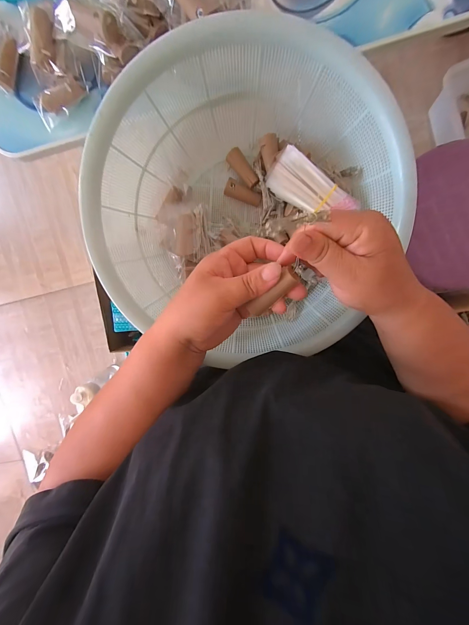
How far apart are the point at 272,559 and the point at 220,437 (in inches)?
2.88

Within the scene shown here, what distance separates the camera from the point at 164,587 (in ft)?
0.456

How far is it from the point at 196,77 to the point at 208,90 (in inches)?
0.76

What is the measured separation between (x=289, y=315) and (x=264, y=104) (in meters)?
0.253

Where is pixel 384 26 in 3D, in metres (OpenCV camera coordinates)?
(0.156, -0.297, 0.271)

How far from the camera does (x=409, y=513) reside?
0.141 m

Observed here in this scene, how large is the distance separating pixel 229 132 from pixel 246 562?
417 mm

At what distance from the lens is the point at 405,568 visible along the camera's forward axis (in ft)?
0.421

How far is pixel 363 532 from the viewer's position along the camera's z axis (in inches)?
5.59

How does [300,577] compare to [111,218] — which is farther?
[111,218]

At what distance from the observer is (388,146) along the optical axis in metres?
0.257

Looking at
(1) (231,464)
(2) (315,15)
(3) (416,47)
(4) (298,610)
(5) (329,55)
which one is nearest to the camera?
(4) (298,610)

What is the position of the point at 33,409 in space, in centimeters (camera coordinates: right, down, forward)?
(-76.6, 37.4, 99.5)

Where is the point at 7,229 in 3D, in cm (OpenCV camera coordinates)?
(-78.1, -28.3, 90.4)

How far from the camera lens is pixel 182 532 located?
15.5 cm

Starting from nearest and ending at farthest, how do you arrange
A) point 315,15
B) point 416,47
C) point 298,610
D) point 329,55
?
point 298,610 → point 329,55 → point 315,15 → point 416,47

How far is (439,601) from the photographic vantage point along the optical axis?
11.8cm

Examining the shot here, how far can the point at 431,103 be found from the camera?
2.288 feet

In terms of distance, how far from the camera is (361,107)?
256 millimetres

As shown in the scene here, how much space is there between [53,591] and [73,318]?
0.917 metres

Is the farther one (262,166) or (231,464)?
(262,166)

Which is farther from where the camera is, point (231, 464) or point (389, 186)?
point (389, 186)

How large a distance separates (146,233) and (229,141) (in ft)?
0.534
